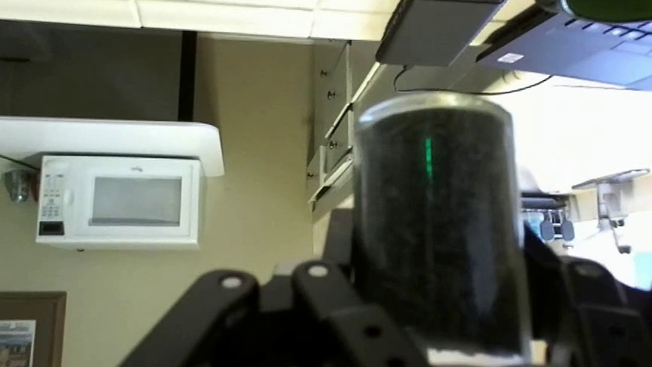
Q1. distance camera the point at <223, 87>
A1. 2.25 metres

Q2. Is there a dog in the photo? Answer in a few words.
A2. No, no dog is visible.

Q3. How far does the point at <472, 285> lie from the point of view of this shot?
A3. 0.13 metres

Q4. Depth to the small dark bottle at <440, 216>, please.
A4. 0.13 metres

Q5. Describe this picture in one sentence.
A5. An upside-down view of a room with a white microwave on a counter, drawers and a beige wall, with a dark cylindrical object held by a black gripper in the foreground.

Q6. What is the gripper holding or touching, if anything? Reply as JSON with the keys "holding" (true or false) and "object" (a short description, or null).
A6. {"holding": true, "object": "dark cylindrical object with a pale rim"}

